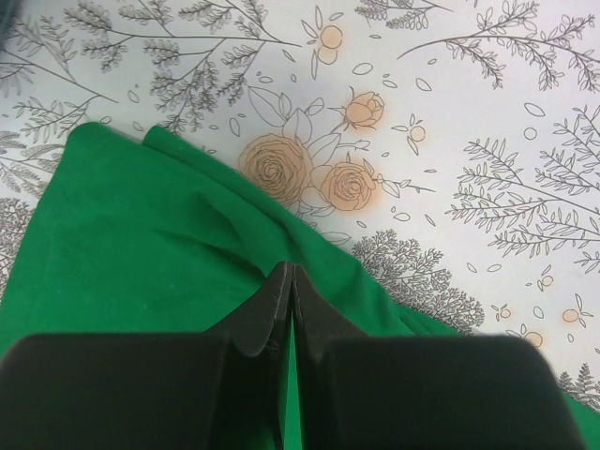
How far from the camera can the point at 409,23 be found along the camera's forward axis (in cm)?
17.3

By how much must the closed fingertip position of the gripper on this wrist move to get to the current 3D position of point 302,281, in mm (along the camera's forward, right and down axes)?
(-29, 5, -1)

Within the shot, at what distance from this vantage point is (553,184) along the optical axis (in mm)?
187

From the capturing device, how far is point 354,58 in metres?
0.179

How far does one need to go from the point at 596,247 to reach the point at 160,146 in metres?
0.239

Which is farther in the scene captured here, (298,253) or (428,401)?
(298,253)

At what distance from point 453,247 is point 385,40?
11.2cm

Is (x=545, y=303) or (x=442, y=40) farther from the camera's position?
(x=545, y=303)

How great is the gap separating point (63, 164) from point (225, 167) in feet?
0.303

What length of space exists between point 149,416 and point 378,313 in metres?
0.177

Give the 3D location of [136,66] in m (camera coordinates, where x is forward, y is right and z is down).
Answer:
(0.189, -0.081, -0.084)

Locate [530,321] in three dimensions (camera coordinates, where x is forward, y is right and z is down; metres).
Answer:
(0.209, 0.136, 0.053)

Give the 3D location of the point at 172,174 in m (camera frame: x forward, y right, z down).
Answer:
(0.192, -0.063, -0.028)

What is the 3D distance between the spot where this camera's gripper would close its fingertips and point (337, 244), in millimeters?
63

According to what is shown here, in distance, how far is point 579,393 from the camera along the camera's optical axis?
0.219 metres

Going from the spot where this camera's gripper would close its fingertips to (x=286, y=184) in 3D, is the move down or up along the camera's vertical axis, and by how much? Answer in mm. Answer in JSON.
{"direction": "up", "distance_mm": 42}

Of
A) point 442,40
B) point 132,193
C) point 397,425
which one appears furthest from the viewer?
point 132,193

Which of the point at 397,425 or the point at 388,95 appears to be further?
the point at 388,95

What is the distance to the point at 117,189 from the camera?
0.648 ft

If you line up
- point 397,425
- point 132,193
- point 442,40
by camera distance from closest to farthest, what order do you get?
point 397,425, point 442,40, point 132,193

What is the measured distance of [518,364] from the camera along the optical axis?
0.032 m

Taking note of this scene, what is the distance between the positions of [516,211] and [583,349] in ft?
0.315

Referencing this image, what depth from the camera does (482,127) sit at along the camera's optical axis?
0.182 meters

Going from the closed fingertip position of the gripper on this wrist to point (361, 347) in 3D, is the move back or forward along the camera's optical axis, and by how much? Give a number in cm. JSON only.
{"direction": "back", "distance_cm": 11.7}

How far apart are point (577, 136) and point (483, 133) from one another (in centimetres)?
4.6

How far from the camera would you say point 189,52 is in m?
0.185

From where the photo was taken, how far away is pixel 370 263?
0.208 meters
